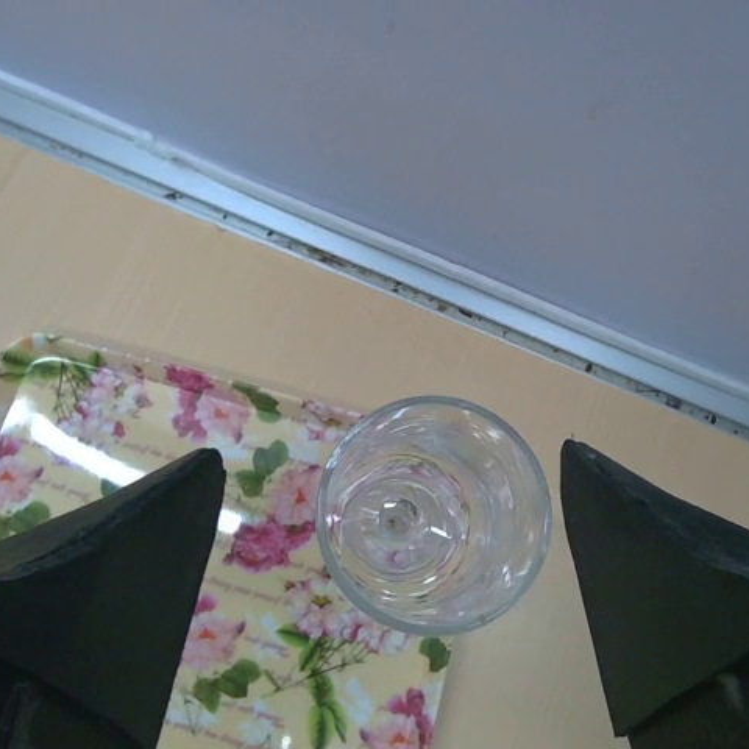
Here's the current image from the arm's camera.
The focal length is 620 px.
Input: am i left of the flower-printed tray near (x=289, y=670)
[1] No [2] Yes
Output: 1
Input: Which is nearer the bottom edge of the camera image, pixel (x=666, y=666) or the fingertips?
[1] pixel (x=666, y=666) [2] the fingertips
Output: 1
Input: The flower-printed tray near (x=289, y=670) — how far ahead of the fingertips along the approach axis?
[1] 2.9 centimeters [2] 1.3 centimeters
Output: 2
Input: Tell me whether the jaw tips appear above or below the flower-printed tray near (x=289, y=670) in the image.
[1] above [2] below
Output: 1
